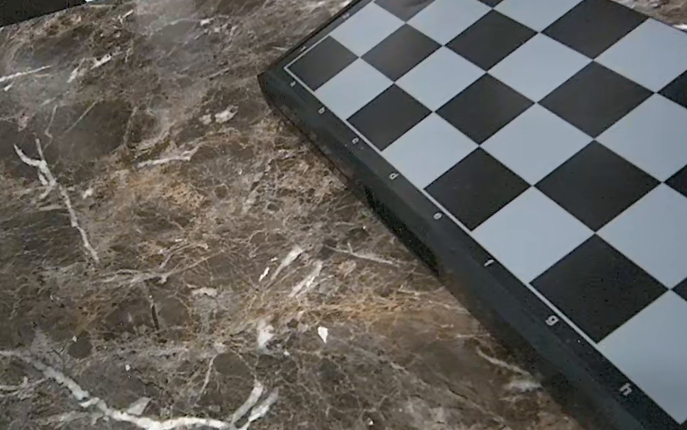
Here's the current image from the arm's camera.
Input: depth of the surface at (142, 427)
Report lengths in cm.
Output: 26.9 cm
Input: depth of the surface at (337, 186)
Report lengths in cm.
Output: 33.2 cm
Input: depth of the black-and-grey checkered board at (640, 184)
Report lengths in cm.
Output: 25.7 cm
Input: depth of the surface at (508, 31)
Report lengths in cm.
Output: 32.5 cm
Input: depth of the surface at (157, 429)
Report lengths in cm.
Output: 26.8 cm
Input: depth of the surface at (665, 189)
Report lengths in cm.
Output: 25.3 cm
